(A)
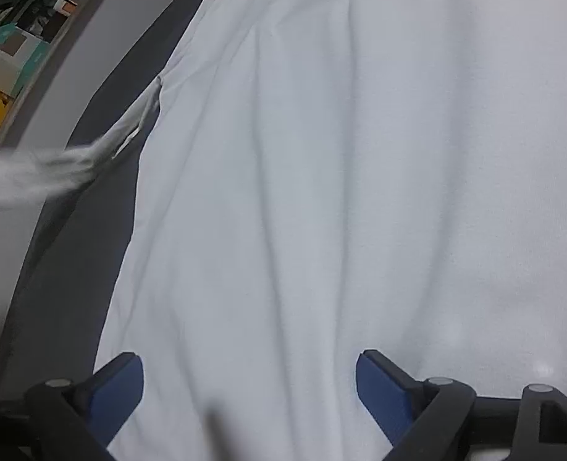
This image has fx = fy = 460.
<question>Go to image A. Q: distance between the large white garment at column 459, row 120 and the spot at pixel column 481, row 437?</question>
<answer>107 mm</answer>
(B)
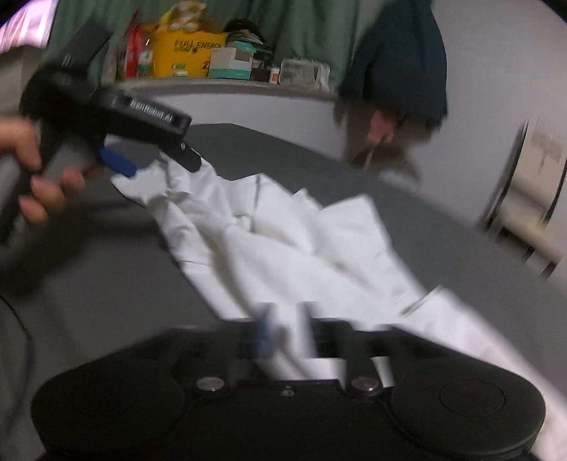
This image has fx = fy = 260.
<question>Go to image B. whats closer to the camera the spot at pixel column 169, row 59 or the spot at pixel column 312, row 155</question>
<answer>the spot at pixel column 312, row 155</answer>
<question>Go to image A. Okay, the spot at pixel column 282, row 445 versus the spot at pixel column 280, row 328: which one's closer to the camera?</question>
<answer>the spot at pixel column 282, row 445</answer>
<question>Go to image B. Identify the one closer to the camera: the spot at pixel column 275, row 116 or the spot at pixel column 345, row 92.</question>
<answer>the spot at pixel column 275, row 116</answer>
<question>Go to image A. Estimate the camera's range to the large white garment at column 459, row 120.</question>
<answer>149 mm</answer>
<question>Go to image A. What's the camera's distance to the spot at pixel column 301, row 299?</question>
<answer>171 mm</answer>
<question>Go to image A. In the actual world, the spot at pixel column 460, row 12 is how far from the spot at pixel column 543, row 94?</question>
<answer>65 mm</answer>
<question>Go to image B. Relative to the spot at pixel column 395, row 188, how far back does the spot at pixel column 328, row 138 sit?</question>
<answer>826 mm</answer>
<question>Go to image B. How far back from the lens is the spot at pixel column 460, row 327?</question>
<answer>222 mm</answer>
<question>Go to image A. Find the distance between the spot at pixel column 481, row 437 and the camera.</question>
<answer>80 mm</answer>
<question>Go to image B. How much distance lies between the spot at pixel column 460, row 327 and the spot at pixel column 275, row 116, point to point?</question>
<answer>979 mm</answer>
